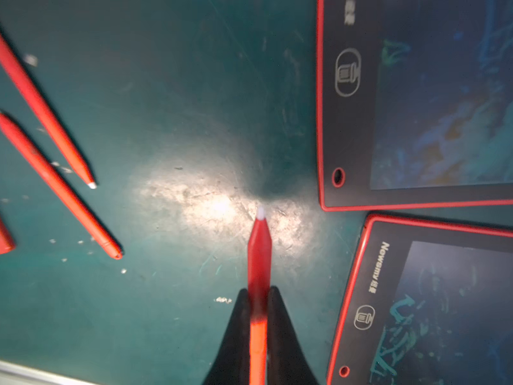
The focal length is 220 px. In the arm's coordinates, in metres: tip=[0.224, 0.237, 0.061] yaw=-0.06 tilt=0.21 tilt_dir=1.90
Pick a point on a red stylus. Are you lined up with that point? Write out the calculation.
Red stylus: pixel (261, 243)
Spot straight below the gripper: (255, 303)
Error right in the picture ≈ 0.002 m
Error up in the picture ≈ 0.028 m
Picture right, in the arm's axes = (cos(yaw), sin(yaw)) = (cos(-0.06), sin(-0.06)) = (0.998, -0.060)
Picture up, in the arm's axes = (-sin(yaw), cos(yaw)) = (0.060, 0.998)
Move = error right · picture right + error up · picture up = 0.002 · (0.998, -0.060) + 0.028 · (0.060, 0.998) = (0.004, 0.028) m
New position = tip + move = (0.224, 0.237) + (0.004, 0.028) = (0.228, 0.265) m
Distance to move = √(0.004² + 0.028²) = 0.028 m
Lined up (within 0.02 m)? 0.028 ≥ 0.02, so no
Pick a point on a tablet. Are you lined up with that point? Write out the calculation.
Tablet: pixel (451, 314)
Spot straight below the gripper: (255, 303)
Error right in the picture ≈ 0.133 m
Error up in the picture ≈ -0.050 m
Picture right, in the arm's axes = (cos(yaw), sin(yaw)) = (cos(-0.06), sin(-0.06)) = (0.998, -0.060)
Picture up, in the arm's axes = (-sin(yaw), cos(yaw)) = (0.060, 0.998)
Move = error right · picture right + error up · picture up = 0.133 · (0.998, -0.060) + (-0.050) · (0.060, 0.998) = (0.130, -0.058) m
New position = tip + move = (0.224, 0.237) + (0.130, -0.058) = (0.354, 0.179) m
Distance to move = √(0.130² + (-0.058)²) = 0.142 m
Lined up (within 0.02 m)? 0.142 ≥ 0.02, so no
